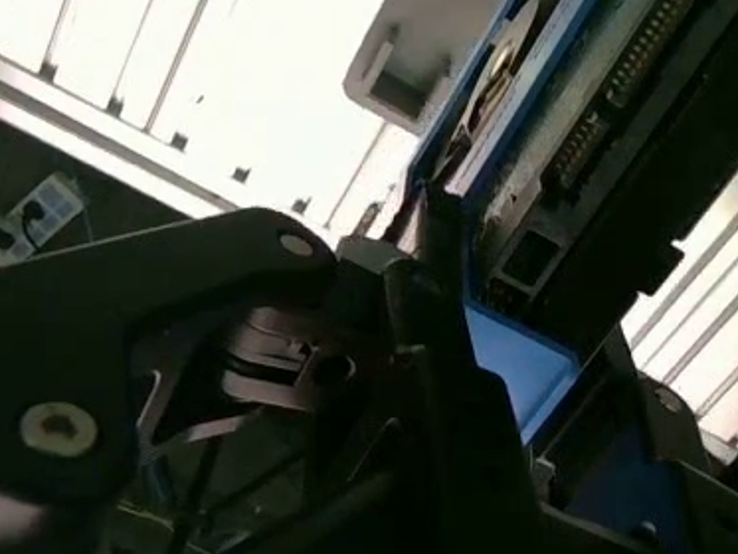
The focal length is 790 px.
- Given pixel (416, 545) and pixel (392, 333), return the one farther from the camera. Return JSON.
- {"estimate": "pixel (392, 333)"}
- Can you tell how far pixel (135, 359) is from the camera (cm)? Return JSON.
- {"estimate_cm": 9.0}
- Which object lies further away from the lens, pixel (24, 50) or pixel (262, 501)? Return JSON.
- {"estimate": "pixel (262, 501)"}
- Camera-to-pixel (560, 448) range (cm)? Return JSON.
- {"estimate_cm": 13.4}
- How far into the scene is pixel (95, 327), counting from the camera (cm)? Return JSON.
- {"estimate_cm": 8.5}
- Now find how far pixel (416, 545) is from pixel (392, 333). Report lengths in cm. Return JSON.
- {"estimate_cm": 3.5}
